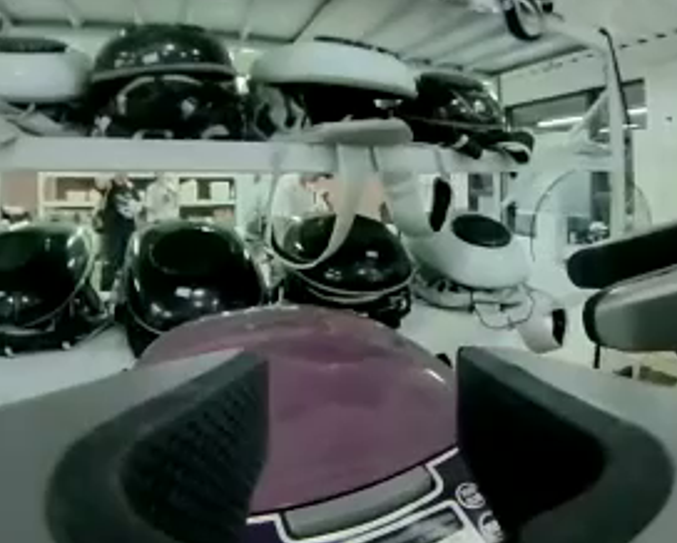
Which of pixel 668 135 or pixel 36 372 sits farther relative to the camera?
pixel 668 135

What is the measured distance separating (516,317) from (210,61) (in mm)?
936

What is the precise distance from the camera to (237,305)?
0.80 metres

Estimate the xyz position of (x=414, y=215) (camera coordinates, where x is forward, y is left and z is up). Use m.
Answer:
(0.725, -0.149, 0.107)

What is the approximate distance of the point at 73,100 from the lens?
573mm

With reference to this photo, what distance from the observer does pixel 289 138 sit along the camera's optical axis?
681mm

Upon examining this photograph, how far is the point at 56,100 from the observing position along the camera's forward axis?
536 mm

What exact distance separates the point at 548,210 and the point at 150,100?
16.799 feet

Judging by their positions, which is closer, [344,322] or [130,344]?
[344,322]

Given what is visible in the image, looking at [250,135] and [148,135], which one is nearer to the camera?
[148,135]

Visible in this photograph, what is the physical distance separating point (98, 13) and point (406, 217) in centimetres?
103.4

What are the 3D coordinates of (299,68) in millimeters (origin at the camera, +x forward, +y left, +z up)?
(632, 77, 376)

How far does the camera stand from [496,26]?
909mm

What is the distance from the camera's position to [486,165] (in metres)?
0.79

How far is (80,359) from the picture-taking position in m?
0.71

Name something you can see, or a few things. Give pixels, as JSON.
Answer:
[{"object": "cooker", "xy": [349, 412]}]

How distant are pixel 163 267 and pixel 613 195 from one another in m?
1.37

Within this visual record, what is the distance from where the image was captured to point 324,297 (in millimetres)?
869
